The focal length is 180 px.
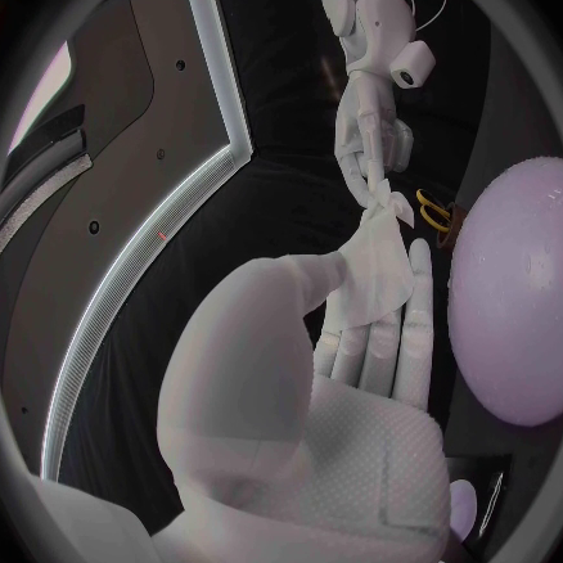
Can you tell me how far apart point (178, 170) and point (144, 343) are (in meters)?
0.96

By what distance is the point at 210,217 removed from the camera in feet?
3.66

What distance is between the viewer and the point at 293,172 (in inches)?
44.29

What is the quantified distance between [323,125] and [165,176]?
1.12 meters

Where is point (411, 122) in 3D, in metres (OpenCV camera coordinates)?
(0.656, -0.673, 0.602)

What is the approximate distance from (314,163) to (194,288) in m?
1.00

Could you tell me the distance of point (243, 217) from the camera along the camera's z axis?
1022 millimetres

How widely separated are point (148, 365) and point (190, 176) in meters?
1.06

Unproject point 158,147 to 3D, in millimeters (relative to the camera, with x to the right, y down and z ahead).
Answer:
(-852, -748, 906)

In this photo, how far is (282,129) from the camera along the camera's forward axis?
44.86 inches

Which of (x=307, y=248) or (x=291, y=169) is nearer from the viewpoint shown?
(x=307, y=248)

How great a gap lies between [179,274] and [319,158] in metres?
1.11

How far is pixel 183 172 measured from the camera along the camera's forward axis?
1.09m

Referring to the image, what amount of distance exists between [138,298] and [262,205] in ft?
3.24

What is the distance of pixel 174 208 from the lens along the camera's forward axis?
1.11 metres

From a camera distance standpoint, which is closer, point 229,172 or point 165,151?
point 165,151

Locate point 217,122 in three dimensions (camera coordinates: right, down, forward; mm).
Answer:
(-506, -995, 1112)

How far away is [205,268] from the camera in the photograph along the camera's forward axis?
2.978 ft

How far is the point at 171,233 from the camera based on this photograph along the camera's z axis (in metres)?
1.14

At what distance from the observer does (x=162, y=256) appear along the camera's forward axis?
1077mm
